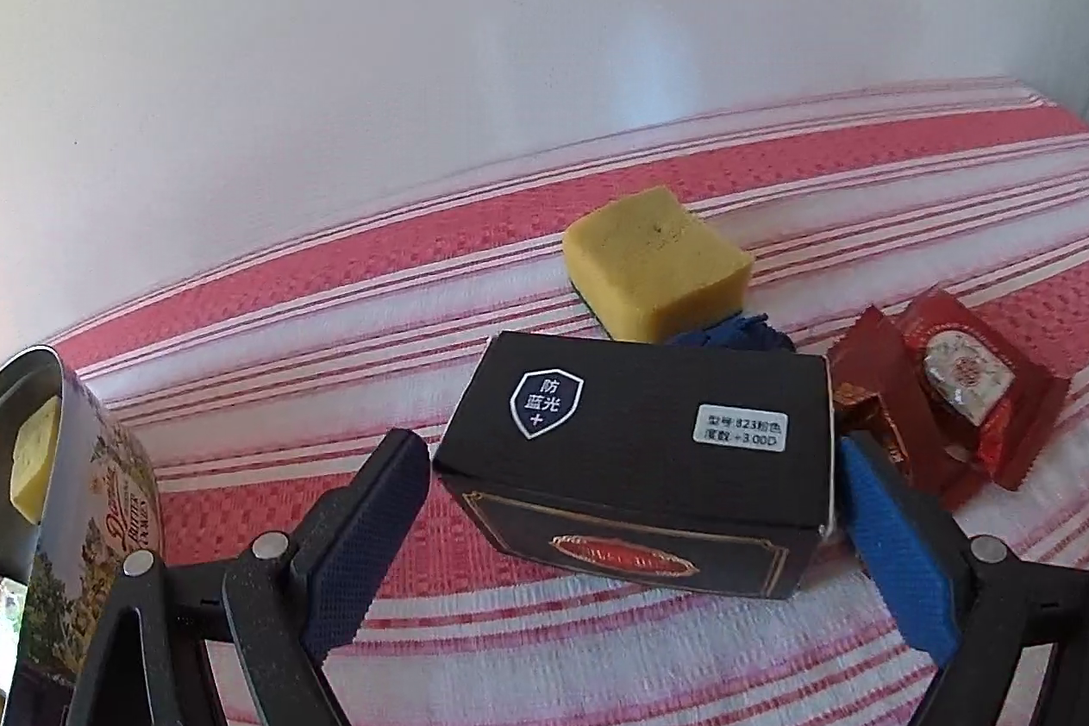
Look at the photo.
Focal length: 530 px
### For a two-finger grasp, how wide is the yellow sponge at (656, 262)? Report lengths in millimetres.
approximately 58 mm

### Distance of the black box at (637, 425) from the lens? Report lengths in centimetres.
approximately 11.3 cm

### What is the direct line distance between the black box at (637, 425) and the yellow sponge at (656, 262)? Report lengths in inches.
approximately 3.5 in

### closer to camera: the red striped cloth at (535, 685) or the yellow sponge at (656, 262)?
the red striped cloth

